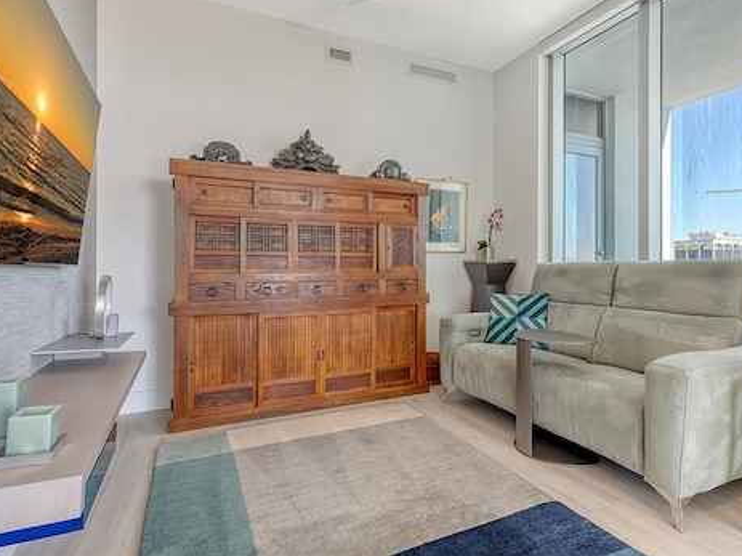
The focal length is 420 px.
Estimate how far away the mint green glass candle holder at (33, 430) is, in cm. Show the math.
Edge pixels: (6, 431), (62, 431)
Actual span ≈ 13.3 cm
Span in the image = 62 - 6 = 56 px
Depth = focal length · actual span / span in the image = 420 · 13.3 / 56 = 99.8 cm
